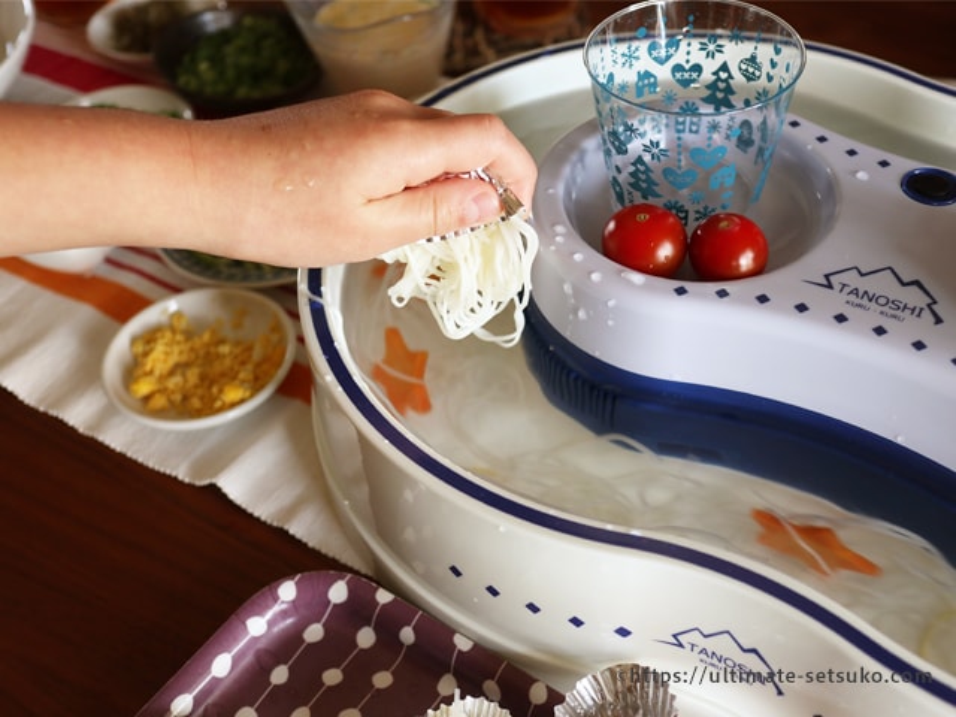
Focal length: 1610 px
depth at the bowl of chopped scallion seen at (236, 60) (cm): 88.6
true distance the bowl of chopped scallion seen at (236, 60) to the small white bowl seen at (199, 318) (cm): 18.3
the spot at pixel (689, 305)–the red tomato seen at (646, 239) distance (cm): 4.1
nearer the camera, the small white bowl seen at (199, 318) or the red tomato seen at (646, 239): red tomato
